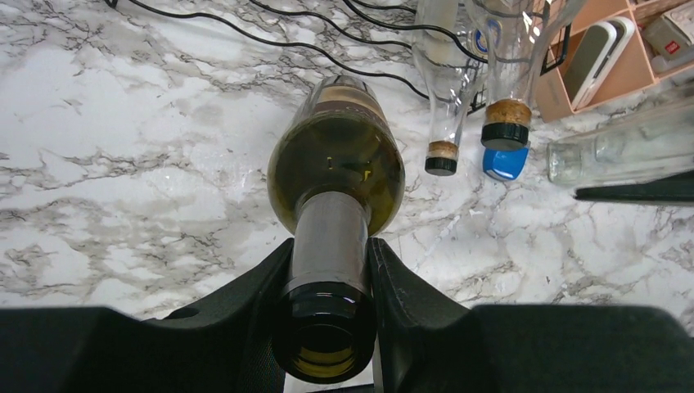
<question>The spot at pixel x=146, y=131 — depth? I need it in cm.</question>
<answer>32.2</answer>
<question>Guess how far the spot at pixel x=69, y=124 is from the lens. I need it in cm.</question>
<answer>30.6</answer>
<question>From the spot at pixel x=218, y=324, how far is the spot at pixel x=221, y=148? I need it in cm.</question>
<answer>30.3</answer>
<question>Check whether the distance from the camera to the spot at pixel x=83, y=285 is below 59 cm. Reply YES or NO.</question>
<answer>YES</answer>
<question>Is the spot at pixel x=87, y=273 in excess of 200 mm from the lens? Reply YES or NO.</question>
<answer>YES</answer>
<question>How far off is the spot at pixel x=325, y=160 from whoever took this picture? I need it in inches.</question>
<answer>6.3</answer>
